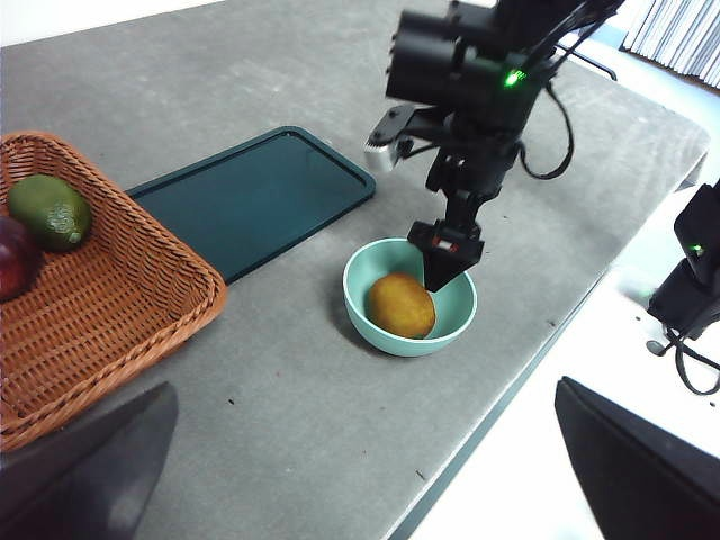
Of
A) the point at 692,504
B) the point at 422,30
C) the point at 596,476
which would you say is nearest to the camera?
the point at 692,504

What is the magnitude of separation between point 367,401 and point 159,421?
1.079 ft

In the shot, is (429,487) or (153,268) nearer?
(429,487)

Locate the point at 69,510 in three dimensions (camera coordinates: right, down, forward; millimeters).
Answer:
(-50, 40, 85)

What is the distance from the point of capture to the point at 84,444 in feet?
0.30

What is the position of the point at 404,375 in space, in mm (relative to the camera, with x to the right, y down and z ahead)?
(32, 93, 452)

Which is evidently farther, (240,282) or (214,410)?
(240,282)

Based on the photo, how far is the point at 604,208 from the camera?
675 mm

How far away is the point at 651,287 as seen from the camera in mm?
577

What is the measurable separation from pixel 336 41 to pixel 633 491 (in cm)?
90.7

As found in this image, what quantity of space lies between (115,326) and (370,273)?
22.6 cm

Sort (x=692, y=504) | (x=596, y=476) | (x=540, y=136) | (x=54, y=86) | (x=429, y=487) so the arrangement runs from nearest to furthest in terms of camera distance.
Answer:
(x=692, y=504)
(x=596, y=476)
(x=429, y=487)
(x=54, y=86)
(x=540, y=136)

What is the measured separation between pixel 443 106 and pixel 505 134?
5.2cm

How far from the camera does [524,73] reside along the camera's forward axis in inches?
13.96

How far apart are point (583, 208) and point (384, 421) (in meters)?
0.42

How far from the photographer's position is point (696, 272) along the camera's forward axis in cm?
48.3

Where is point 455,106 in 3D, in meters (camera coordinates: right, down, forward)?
(0.064, -0.122, 0.379)

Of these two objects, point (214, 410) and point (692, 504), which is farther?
point (214, 410)

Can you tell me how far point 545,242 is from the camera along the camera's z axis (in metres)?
0.61

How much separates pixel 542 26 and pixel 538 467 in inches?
12.97

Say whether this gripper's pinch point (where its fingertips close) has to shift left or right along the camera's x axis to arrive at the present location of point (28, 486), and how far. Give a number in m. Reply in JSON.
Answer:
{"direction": "left", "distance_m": 0.053}

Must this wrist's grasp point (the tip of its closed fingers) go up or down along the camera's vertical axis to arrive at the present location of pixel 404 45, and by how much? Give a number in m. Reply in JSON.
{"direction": "up", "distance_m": 0.186}

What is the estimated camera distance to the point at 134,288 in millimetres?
457

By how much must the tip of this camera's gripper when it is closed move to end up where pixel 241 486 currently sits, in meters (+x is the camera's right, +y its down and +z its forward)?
(-0.092, 0.125, 0.244)

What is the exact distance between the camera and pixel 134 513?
10.4 centimetres

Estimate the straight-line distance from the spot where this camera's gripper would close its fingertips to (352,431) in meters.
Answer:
0.30

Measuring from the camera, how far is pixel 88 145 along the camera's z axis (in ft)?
1.95
